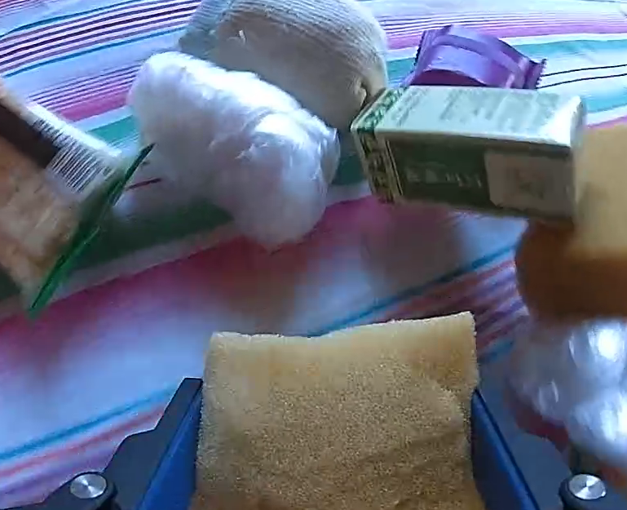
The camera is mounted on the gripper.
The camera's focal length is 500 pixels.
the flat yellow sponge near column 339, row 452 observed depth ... 10 cm
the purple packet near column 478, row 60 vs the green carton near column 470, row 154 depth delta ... 5 cm
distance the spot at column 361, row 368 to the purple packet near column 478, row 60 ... 14 cm
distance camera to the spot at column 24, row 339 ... 13 cm
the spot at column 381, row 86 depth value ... 17 cm
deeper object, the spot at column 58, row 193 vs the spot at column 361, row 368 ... the spot at column 58, row 193
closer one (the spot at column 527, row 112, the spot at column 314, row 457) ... the spot at column 314, row 457
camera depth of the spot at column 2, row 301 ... 13 cm
